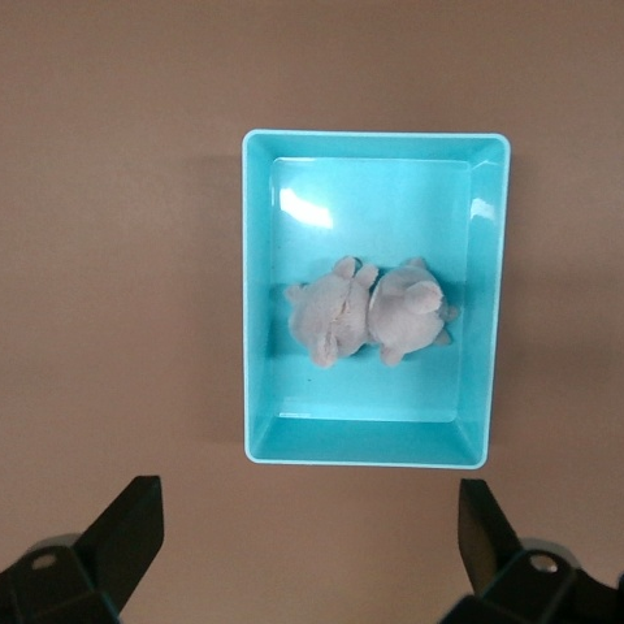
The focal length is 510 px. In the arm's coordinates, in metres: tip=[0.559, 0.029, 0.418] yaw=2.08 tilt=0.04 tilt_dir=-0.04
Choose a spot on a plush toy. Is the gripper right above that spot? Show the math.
Plush toy: at (328, 321)
Going straight down, the gripper lands at: (340, 334)
Error right in the picture: about -0.012 m
Error up in the picture: about 0.014 m
Picture right, in the arm's axes = (cos(yaw), sin(yaw)) = (cos(2.08), sin(2.08)) = (-0.487, 0.873)
Picture up, in the arm's axes = (-sin(yaw), cos(yaw)) = (-0.873, -0.487)
Move = error right * picture right + error up * picture up = -0.012 * (-0.487, 0.873) + 0.014 * (-0.873, -0.487) = (-0.006, -0.017) m
Goal = tip + move = (0.559, 0.029) + (-0.006, -0.017) = (0.553, 0.012) m
Length of the move = sqrt((-0.006)^2 + (-0.017)^2) = 0.018 m
Lined up (within 0.02 m)? 0.018 < 0.02, so yes
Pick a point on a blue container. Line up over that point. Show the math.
Blue container: at (377, 198)
Going straight down, the gripper lands at: (340, 334)
Error right in the picture: about 0.042 m
Error up in the picture: about 0.143 m
Picture right, in the arm's axes = (cos(yaw), sin(yaw)) = (cos(2.08), sin(2.08)) = (-0.487, 0.873)
Picture up, in the arm's axes = (-sin(yaw), cos(yaw)) = (-0.873, -0.487)
Move = error right * picture right + error up * picture up = 0.042 * (-0.487, 0.873) + 0.143 * (-0.873, -0.487) = (-0.145, -0.033) m
Goal = tip + move = (0.559, 0.029) + (-0.145, -0.033) = (0.414, -0.004) m
Length of the move = sqrt((-0.145)^2 + (-0.033)^2) = 0.149 m
Lined up before moving (within 0.02 m)? 0.149 >= 0.02, so no
